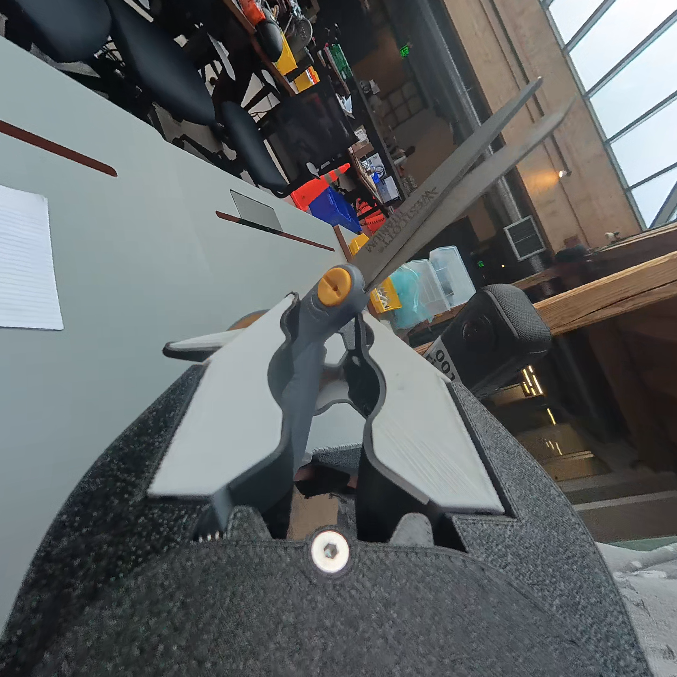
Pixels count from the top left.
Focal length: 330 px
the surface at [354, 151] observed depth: 153.4 in
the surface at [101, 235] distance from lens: 18.8 in
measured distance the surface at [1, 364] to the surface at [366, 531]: 15.4 in
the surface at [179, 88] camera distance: 55.3 in
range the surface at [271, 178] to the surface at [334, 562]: 89.1 in
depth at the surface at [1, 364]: 12.5 in
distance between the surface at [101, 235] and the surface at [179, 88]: 53.8 in
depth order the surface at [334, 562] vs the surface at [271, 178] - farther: the surface at [271, 178]
